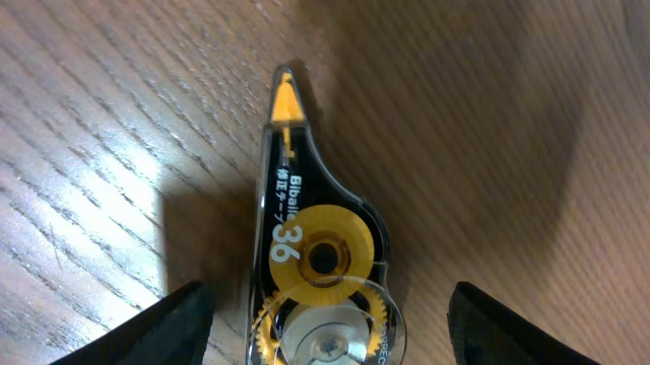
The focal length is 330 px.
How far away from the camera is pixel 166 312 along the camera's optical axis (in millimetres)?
73

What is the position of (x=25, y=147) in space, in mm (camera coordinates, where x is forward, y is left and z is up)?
(79, 73, 9)

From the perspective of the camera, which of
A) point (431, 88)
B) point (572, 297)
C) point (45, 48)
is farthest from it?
point (572, 297)

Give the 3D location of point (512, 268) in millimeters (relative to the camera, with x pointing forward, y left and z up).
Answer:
(119, -67, -31)

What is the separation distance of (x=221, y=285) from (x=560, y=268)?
0.401 ft

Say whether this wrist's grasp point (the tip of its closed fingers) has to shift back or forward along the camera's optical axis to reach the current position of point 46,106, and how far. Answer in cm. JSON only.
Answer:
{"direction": "back", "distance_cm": 1.7}

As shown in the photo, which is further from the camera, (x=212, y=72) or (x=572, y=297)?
(x=572, y=297)

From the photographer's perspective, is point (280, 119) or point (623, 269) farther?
point (623, 269)

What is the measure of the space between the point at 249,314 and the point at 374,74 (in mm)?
76

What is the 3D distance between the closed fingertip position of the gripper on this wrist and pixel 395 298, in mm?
29

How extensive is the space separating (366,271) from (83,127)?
0.266ft

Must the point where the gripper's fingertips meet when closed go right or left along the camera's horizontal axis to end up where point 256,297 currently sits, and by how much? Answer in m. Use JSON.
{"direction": "left", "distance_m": 0.018}

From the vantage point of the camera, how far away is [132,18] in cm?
7.8

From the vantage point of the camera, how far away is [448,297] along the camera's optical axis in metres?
0.12

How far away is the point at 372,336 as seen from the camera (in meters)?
0.10

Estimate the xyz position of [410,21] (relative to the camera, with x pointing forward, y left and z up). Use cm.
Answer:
(9.2, -2.3, 4.5)

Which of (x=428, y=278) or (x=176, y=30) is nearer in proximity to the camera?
(x=176, y=30)

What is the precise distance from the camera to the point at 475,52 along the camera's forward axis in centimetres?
9.8

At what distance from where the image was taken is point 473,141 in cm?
10.4

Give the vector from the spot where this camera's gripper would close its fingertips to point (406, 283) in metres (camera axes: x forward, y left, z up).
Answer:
(0.015, -0.028, 0.000)

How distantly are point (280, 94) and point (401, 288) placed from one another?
2.92 inches

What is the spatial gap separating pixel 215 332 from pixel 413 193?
0.07 metres

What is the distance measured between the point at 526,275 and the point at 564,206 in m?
0.03

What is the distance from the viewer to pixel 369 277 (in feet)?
0.30

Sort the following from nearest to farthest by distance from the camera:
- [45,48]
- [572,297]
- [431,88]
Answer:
[45,48], [431,88], [572,297]

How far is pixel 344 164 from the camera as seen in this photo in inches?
3.82

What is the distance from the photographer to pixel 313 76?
0.294 feet
